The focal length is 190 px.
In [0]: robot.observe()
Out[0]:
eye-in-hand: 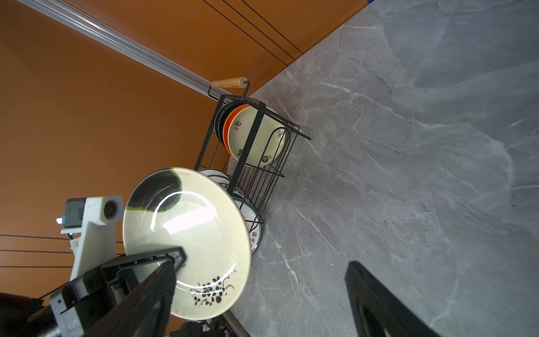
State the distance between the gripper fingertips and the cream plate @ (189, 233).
Around 5.5 inches, I'd say.

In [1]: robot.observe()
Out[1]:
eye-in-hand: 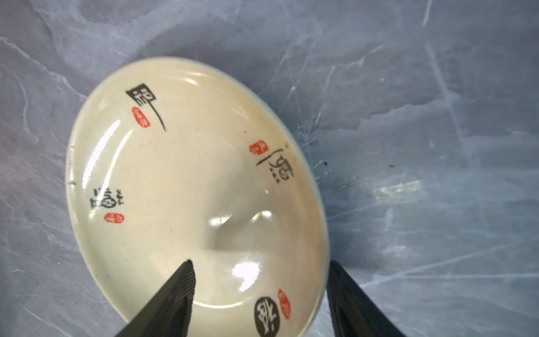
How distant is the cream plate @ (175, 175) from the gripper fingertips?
roughly 2.7 inches

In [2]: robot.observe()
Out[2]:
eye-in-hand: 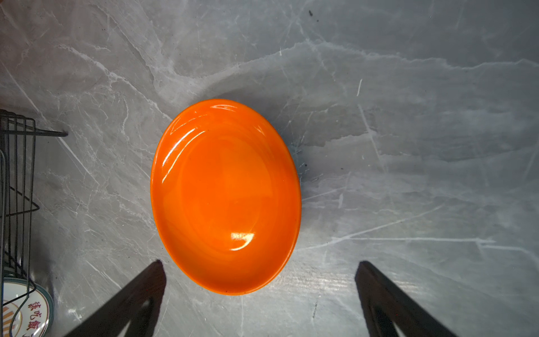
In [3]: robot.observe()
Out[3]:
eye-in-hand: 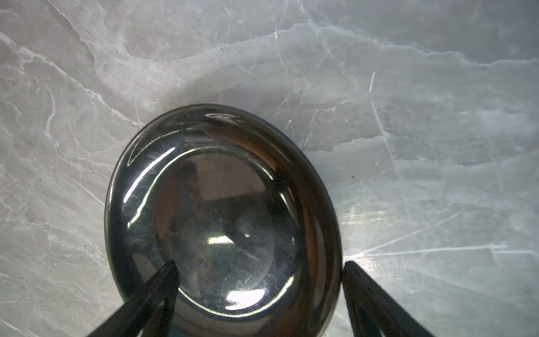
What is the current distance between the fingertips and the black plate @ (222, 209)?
2.0 inches.

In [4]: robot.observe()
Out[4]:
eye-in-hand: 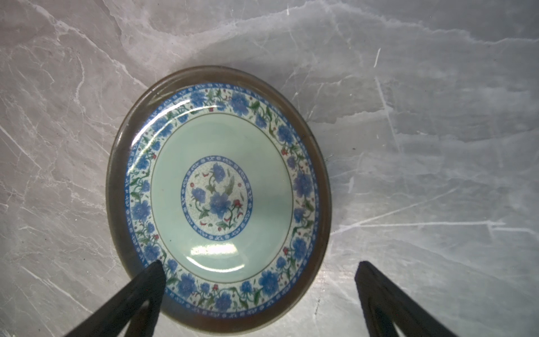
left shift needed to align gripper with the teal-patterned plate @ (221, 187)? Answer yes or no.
yes

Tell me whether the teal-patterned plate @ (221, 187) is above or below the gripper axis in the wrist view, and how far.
Moving 0.7 inches up aligns it.

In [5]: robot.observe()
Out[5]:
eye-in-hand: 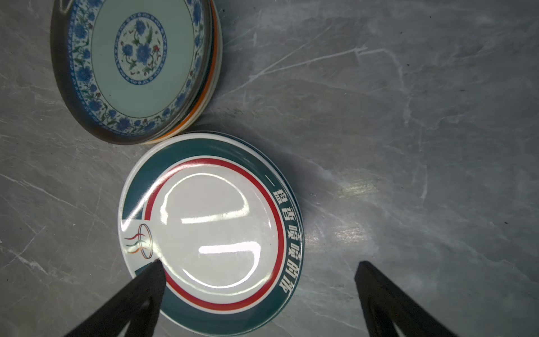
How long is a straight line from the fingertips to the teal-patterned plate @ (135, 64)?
That's about 7.1 inches.

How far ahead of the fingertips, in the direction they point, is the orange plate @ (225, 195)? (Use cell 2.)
Roughly 3.4 inches ahead of the tips.

